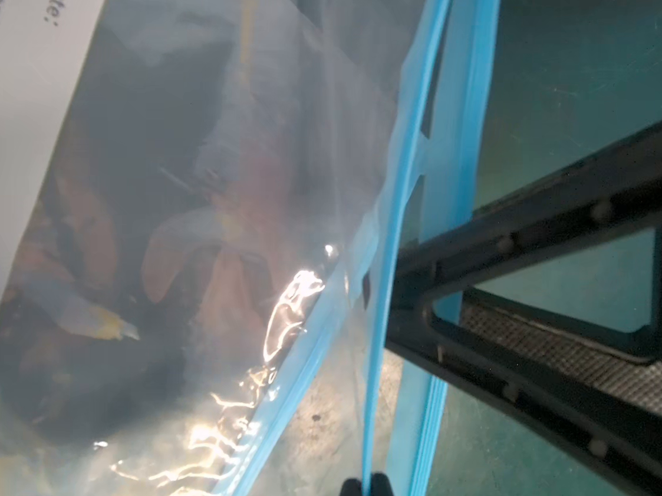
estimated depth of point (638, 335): 3.0in
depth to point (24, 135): 4.5in
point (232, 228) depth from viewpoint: 5.2in
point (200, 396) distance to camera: 5.3in
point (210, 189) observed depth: 5.1in
